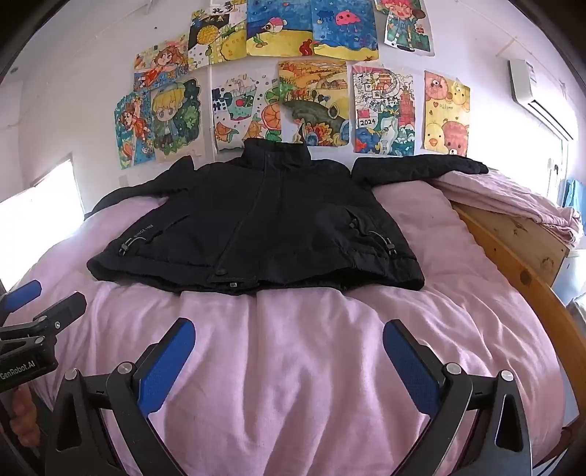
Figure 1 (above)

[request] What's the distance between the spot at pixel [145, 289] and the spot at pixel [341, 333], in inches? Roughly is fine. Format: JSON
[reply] {"result_in": 10}
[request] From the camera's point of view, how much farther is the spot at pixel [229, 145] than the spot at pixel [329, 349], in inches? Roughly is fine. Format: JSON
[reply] {"result_in": 23}
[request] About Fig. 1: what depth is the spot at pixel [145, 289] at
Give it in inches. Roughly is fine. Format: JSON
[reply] {"result_in": 10}
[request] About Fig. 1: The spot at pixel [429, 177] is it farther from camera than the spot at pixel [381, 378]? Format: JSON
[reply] {"result": true}
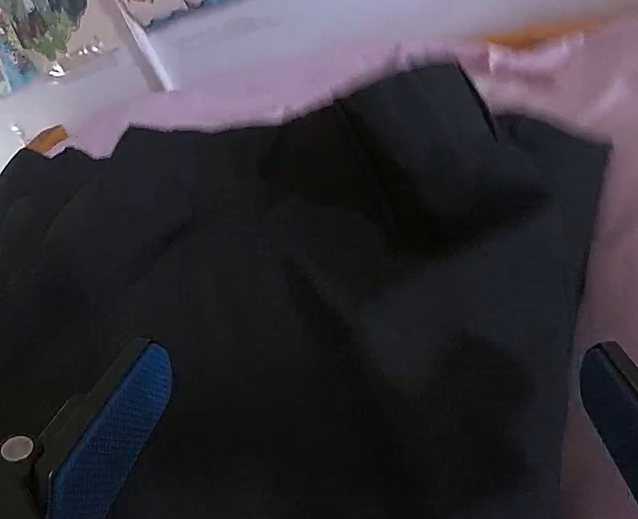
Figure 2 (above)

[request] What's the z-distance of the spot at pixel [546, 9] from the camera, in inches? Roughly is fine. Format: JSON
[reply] {"result_in": 14}
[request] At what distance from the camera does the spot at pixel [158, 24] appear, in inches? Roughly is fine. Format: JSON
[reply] {"result_in": 22}
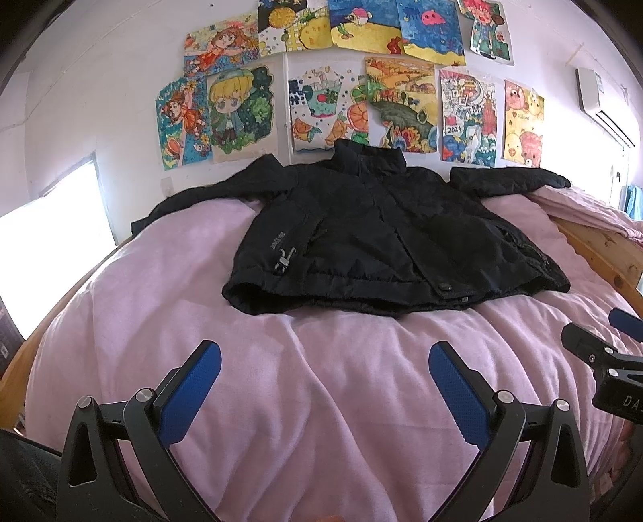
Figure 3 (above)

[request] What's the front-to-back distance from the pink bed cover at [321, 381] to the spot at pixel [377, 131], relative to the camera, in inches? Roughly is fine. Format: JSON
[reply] {"result_in": 24}
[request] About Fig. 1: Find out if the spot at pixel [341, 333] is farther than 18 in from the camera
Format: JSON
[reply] {"result": false}
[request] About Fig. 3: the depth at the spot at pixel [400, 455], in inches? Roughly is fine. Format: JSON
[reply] {"result_in": 4}
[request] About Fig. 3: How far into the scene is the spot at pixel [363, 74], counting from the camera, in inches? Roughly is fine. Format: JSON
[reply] {"result_in": 25}
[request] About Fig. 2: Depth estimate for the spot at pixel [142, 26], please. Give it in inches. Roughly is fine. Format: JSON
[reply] {"result_in": 22}
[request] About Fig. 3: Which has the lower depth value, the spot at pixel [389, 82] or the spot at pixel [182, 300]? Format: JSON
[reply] {"result": "spot at pixel [182, 300]"}
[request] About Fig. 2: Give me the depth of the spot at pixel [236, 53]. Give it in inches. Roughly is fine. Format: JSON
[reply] {"result_in": 22}
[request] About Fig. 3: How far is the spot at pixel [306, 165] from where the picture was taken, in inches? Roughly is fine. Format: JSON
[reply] {"result_in": 26}
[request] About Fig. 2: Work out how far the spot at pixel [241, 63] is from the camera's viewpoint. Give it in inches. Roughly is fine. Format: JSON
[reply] {"result_in": 22}
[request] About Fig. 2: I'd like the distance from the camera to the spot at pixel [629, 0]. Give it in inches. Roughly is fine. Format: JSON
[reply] {"result_in": 13}
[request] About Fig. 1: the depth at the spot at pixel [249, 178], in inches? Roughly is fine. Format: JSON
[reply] {"result_in": 21}
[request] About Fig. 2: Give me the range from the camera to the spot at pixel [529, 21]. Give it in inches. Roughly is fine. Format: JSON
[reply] {"result_in": 15}
